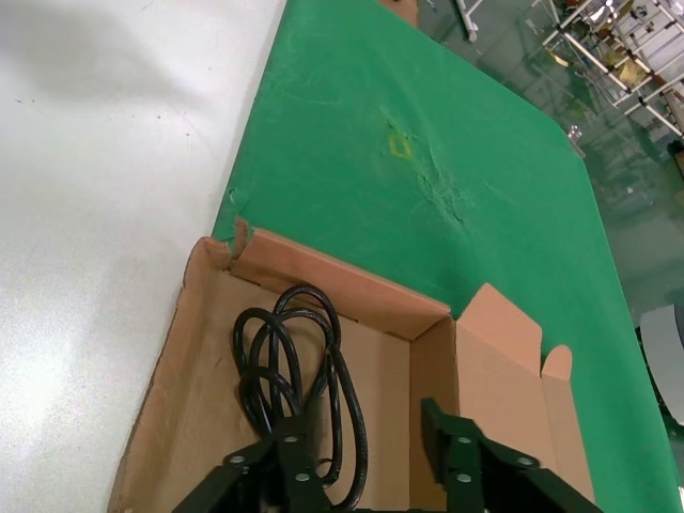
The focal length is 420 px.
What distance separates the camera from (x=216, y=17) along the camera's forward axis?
1.460 feet

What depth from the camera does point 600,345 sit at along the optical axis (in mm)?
527

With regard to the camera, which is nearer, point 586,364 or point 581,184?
point 586,364

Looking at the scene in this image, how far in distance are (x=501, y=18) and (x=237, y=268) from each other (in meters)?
3.771

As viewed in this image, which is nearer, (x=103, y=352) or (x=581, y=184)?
(x=103, y=352)

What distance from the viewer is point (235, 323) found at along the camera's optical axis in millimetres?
290

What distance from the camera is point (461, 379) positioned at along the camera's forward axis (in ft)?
1.052

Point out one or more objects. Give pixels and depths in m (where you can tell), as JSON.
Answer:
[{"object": "cord", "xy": [291, 362]}, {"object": "box", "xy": [344, 296], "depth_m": 0.328}]

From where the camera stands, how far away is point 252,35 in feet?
1.514

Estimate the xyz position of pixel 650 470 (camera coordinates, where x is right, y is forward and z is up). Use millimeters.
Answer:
(341, 461, -236)

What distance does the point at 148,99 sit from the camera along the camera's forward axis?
35.4cm

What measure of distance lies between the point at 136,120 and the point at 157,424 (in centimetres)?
24.6

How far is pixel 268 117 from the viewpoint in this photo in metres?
0.412

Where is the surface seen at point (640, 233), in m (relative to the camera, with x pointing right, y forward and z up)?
(1.983, 2.772, 0.171)

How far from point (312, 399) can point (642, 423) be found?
0.435 metres

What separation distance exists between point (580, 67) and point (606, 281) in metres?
3.909

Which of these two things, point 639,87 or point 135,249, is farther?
point 639,87

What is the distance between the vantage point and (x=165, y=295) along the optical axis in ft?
0.949
